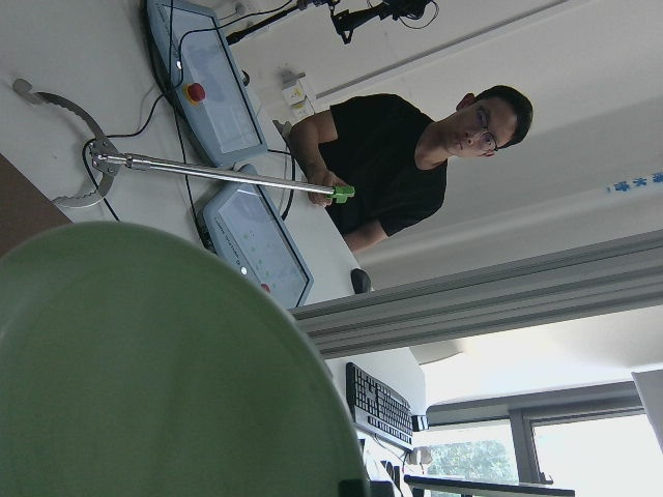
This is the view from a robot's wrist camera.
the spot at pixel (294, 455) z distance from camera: 180 mm
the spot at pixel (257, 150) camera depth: 959 mm
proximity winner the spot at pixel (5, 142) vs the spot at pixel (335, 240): The spot at pixel (5, 142)
